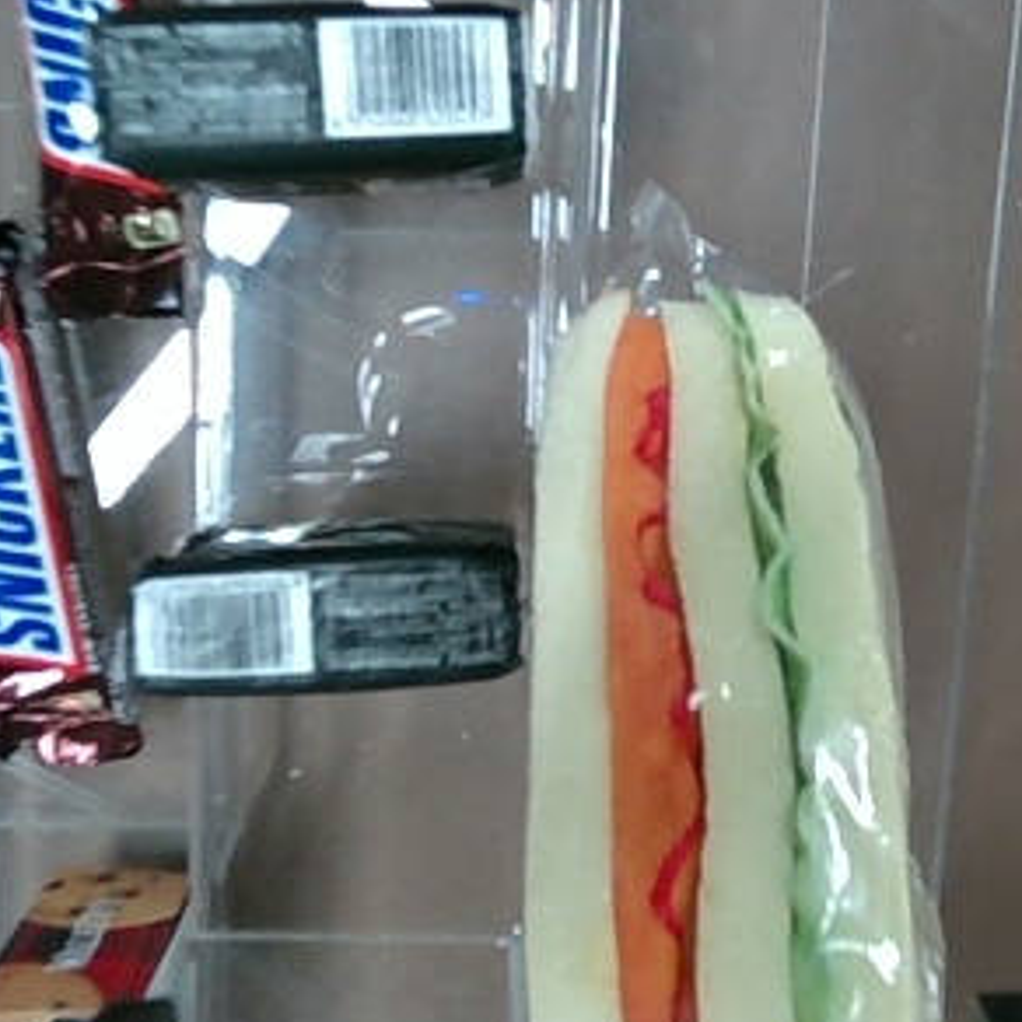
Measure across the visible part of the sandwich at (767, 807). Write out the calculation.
Actual size ~ 5.1 cm
Opposite edges: (531, 823), (905, 798)
Size in pixels = sqrt((905 - 531)**2 + (823 - 798)**2) = 375 px
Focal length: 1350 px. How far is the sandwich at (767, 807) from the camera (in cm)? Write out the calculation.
Depth = focal length * actual size / size in pixels = 1350 * 5.1 / 375 = 18.4 cm
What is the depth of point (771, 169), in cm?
38.4
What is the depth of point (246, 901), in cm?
41.0
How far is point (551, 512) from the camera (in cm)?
21.1
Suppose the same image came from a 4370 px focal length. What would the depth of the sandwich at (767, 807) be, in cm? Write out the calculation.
Depth = focal length * actual size / size in pixels = 4370 * 5.1 / 375 = 59.4 cm
